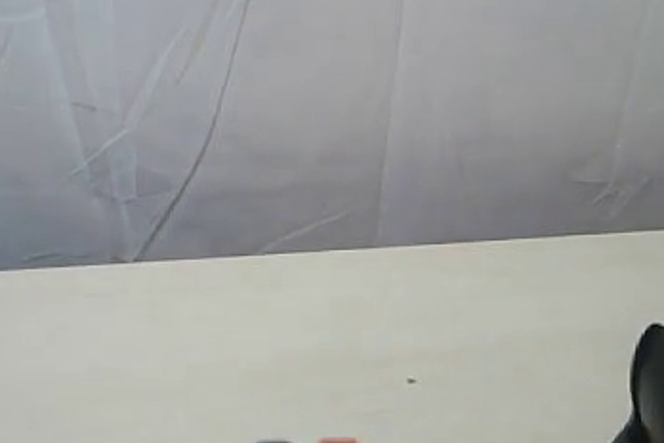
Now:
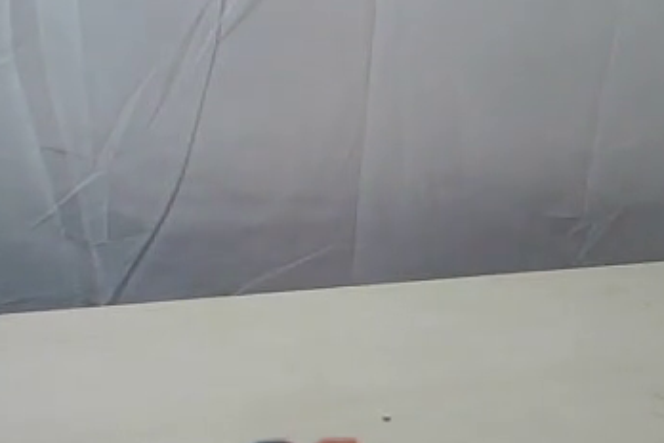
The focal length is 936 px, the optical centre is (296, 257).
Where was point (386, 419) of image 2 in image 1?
[412, 381]
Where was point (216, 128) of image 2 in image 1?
[245, 88]
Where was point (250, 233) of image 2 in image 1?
[277, 193]
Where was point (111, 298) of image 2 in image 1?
[138, 255]
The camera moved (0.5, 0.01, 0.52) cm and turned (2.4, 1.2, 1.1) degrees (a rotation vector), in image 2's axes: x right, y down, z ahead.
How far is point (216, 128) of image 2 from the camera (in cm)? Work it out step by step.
Same point in image 1: (245, 88)
Lens distortion: small
With the camera's turn undone = (245, 88) rotated by (-2.4, -1.2, -1.1) degrees = (223, 129)
Parallax in x = 223 - 216 = 7 px, too small to triangulate
Depth ~ 86.6 cm
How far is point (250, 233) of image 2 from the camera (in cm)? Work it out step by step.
Same point in image 1: (277, 193)
Lens distortion: small
With the camera's turn undone = (277, 193) rotated by (-2.4, -1.2, -1.1) degrees = (257, 233)
Parallax in x = 257 - 250 = 7 px, too small to triangulate
Depth ~ 93.0 cm
